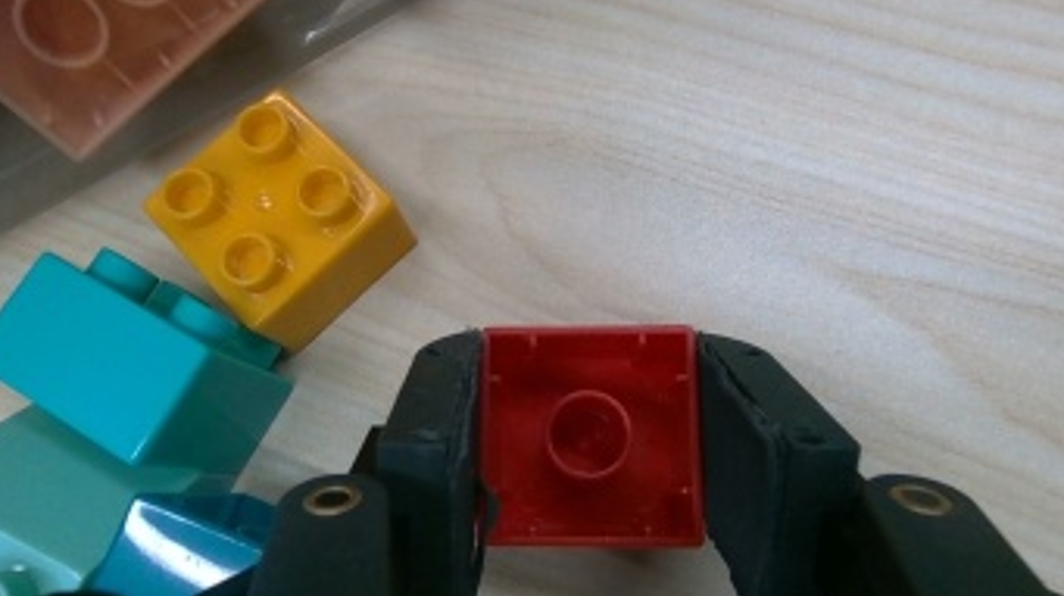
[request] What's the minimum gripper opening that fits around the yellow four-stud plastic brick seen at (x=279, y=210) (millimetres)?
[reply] 31
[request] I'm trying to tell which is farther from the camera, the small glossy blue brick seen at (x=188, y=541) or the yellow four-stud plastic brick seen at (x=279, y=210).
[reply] yellow four-stud plastic brick
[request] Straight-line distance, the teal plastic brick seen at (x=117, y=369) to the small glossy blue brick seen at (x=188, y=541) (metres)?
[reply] 0.027
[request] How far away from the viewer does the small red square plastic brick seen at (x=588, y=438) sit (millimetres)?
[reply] 93
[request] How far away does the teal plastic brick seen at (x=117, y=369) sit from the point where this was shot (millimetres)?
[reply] 96
